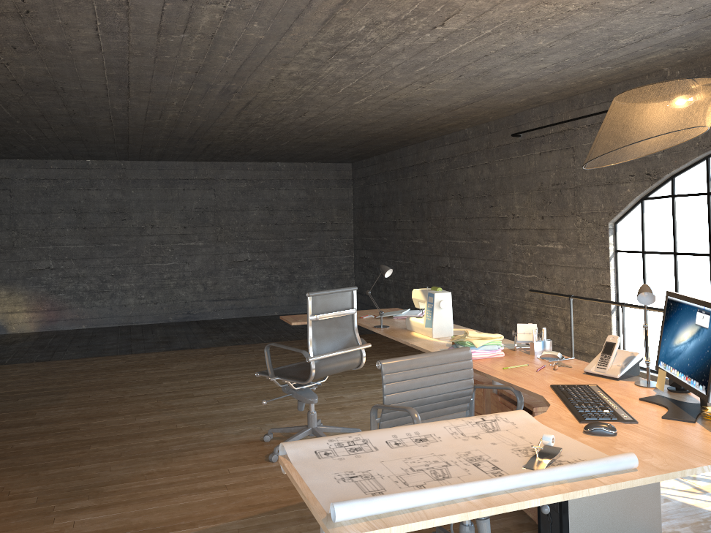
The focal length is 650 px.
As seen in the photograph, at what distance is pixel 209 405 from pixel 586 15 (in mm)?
3929

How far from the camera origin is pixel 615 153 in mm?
2497

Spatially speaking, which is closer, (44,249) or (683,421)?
(683,421)

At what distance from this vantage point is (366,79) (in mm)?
4794

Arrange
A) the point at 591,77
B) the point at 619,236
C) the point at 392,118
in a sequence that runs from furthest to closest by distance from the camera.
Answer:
1. the point at 619,236
2. the point at 392,118
3. the point at 591,77

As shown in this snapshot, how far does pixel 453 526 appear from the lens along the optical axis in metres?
3.11

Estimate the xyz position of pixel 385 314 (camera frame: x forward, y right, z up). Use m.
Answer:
(4.80, 0.22, -0.35)

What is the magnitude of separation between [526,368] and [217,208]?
329 inches

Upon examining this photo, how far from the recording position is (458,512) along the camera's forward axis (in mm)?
1550

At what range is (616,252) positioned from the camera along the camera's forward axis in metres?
5.36

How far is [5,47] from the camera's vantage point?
3.77m

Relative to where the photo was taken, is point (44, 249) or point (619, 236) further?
point (619, 236)

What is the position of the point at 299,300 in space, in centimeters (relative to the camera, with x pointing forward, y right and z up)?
(1119, -96, -58)

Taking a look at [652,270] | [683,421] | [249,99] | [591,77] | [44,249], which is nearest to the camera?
[683,421]

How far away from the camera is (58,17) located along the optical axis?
3.24m

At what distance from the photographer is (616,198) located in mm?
5235

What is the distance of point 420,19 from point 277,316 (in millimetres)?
7928

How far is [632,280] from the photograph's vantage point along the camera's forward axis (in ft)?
90.1

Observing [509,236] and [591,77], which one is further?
[509,236]

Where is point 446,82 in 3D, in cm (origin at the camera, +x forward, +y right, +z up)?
(496, 72, 144)

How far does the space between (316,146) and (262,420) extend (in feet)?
16.1

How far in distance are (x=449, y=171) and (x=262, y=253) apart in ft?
13.7

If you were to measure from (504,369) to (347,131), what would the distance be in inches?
196
